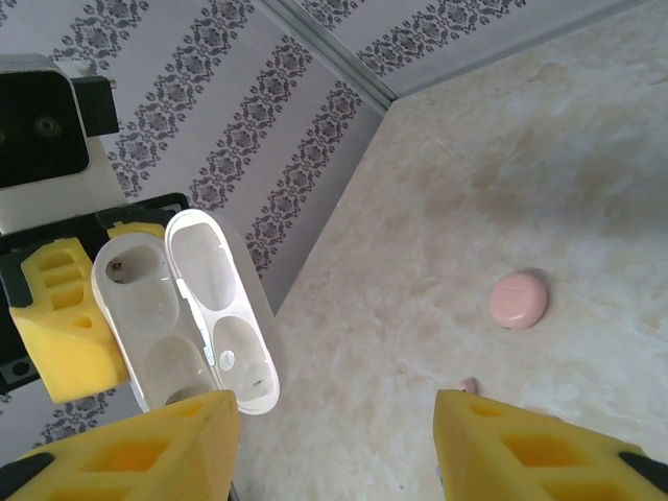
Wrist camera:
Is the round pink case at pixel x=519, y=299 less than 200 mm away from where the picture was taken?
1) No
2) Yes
1
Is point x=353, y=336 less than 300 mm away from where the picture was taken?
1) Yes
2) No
2
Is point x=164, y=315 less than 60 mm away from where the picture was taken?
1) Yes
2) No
2
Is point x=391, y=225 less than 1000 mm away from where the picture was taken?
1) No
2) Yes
2
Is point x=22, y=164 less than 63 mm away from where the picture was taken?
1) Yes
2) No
2
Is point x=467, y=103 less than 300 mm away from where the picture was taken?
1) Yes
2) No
2
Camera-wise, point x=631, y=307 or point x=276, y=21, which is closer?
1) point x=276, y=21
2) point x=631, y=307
2
